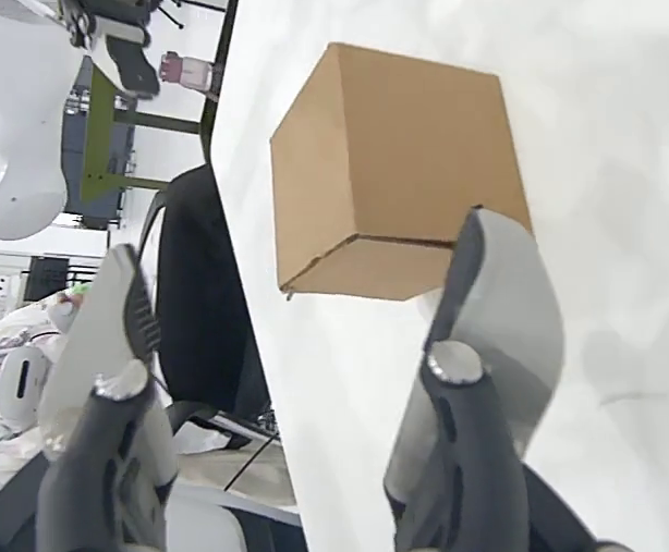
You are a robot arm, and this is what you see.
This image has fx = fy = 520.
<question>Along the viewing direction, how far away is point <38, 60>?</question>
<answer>16.3 inches</answer>
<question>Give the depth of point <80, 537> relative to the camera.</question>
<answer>2.4 inches</answer>
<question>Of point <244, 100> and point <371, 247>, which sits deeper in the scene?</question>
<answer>point <244, 100></answer>
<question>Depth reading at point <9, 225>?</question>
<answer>21.1 inches</answer>
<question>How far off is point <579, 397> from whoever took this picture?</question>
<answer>7.5 inches</answer>
